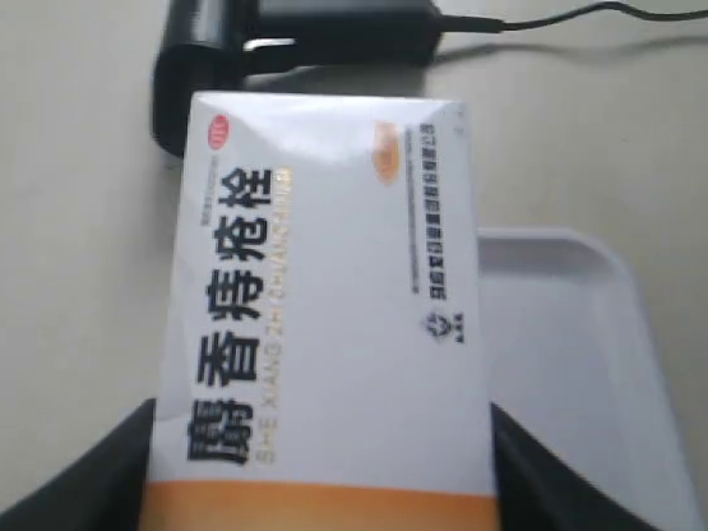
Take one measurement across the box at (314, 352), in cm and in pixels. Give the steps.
Physical span ~ 5.1 cm
Opposite edges: (166, 352), (481, 352)
Span in pixels = 481 - 166 = 315 px
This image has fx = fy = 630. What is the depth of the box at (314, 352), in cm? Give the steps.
Distance from the camera = focal length * physical span / span in pixels = 630 * 5.1 / 315 = 10.2 cm
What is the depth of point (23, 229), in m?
0.29
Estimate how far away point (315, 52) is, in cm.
33.7
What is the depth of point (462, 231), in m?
0.11
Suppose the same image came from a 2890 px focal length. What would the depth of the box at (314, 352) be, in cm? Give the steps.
Distance from the camera = focal length * physical span / span in pixels = 2890 * 5.1 / 315 = 46.8 cm
